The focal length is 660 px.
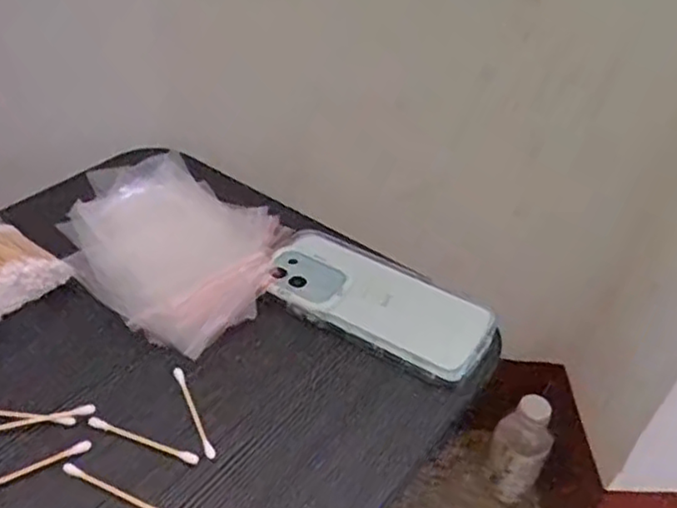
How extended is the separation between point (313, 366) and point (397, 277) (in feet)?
0.305

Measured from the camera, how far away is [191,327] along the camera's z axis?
0.428 metres

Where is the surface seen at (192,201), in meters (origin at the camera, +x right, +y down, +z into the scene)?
(-0.115, -0.041, 0.520)

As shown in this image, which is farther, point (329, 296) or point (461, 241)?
point (461, 241)

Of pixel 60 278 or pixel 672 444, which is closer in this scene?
pixel 60 278

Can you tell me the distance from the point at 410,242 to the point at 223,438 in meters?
0.427

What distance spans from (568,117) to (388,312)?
28.5 centimetres

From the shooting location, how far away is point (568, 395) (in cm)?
82.2

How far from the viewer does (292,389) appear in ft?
1.460

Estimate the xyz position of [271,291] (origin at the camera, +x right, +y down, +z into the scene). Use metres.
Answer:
(-0.047, 0.026, 0.464)

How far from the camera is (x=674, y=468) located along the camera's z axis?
71.0 cm

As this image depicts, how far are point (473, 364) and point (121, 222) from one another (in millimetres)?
267

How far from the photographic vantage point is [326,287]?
0.469 m

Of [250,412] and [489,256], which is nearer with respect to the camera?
[250,412]

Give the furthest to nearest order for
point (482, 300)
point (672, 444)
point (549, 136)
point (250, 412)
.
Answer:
point (482, 300)
point (672, 444)
point (549, 136)
point (250, 412)

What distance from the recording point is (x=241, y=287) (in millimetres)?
452

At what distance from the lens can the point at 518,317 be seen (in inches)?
31.90

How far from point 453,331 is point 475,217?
310 mm

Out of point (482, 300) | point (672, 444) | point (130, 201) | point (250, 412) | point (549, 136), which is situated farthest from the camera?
point (482, 300)

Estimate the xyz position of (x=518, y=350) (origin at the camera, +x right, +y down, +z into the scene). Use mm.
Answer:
(231, 124, 846)

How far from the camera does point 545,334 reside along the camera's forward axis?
802 mm

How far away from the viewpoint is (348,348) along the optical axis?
44.3 cm

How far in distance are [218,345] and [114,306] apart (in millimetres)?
74
